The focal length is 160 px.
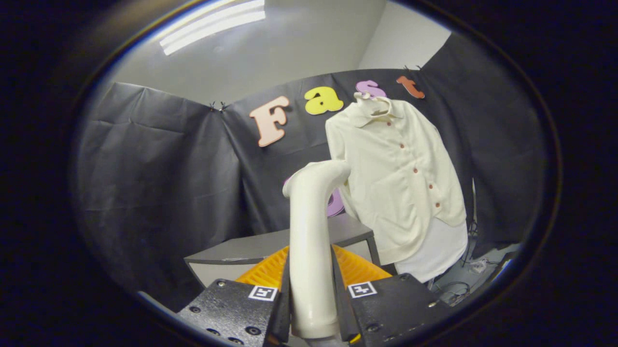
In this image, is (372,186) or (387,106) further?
(387,106)

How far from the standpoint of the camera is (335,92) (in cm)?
86.6

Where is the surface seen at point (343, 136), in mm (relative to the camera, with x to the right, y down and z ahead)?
(100, -164, 492)

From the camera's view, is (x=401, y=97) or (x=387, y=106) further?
(x=401, y=97)

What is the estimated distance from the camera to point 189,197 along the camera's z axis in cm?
52.8

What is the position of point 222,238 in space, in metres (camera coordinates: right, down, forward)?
(-0.390, 0.291, 0.563)

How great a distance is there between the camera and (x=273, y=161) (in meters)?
0.838

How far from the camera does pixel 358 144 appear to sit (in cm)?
47.4

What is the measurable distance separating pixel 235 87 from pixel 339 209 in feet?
6.449

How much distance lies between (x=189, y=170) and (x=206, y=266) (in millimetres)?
511

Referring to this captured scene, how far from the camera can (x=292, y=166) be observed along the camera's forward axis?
0.825 meters

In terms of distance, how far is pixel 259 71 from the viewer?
151.3 cm

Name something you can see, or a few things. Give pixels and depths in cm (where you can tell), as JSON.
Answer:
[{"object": "cream buttoned shirt", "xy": [400, 178], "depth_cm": 43.1}, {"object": "steamer", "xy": [311, 231]}, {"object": "black cloth wall", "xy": [159, 183]}, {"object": "grey desk", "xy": [251, 250], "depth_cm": 37.2}]

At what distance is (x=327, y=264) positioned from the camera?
9.7 cm

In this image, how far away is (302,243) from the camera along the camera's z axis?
10.7 centimetres

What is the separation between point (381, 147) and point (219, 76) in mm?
2293

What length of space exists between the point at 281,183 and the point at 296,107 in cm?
54.0

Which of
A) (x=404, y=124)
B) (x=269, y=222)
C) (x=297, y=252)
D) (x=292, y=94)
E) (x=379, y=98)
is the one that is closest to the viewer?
(x=297, y=252)
